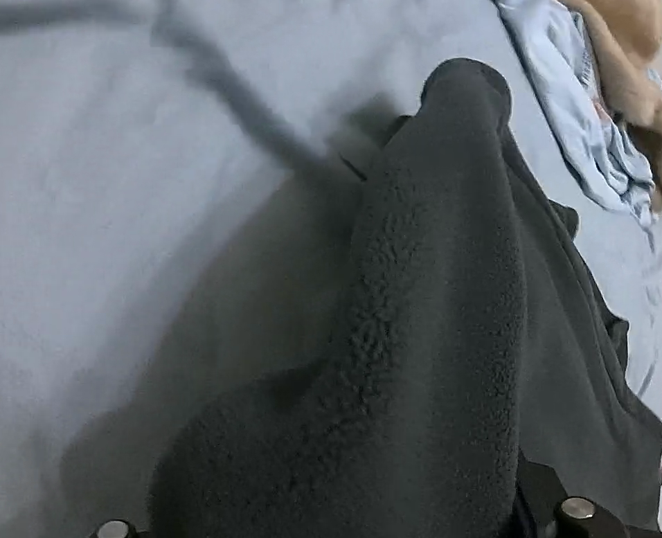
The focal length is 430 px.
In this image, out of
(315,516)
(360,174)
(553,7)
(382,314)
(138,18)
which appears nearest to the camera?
(315,516)

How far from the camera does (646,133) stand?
1.297ft

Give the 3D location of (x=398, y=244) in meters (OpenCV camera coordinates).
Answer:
(0.015, -0.006, 0.096)

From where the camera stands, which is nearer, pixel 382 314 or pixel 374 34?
pixel 382 314

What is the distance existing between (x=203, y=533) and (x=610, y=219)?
0.412m

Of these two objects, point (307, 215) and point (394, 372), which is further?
point (307, 215)

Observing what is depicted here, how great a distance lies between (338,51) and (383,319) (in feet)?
0.459

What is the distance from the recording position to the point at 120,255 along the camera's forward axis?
10.9 cm

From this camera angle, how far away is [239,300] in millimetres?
131

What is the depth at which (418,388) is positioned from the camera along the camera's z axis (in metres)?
0.081

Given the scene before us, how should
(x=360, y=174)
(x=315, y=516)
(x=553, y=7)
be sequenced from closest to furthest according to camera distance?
(x=315, y=516) < (x=360, y=174) < (x=553, y=7)

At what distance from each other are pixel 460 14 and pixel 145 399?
0.283 meters

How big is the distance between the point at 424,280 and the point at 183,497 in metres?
0.068

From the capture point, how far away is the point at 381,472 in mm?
69

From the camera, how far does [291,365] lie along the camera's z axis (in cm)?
13.7

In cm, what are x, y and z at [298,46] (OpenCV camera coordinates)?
(-1.7, -9.3, 16.1)

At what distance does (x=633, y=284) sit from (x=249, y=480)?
1.475 feet

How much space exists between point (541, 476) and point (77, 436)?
0.385 ft

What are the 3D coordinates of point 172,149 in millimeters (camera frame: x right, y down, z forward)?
(-51, -38, 124)

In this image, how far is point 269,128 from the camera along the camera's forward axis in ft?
0.484

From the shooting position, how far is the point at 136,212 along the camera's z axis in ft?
0.375

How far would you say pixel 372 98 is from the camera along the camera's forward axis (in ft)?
0.596

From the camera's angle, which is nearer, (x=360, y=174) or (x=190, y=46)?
(x=190, y=46)
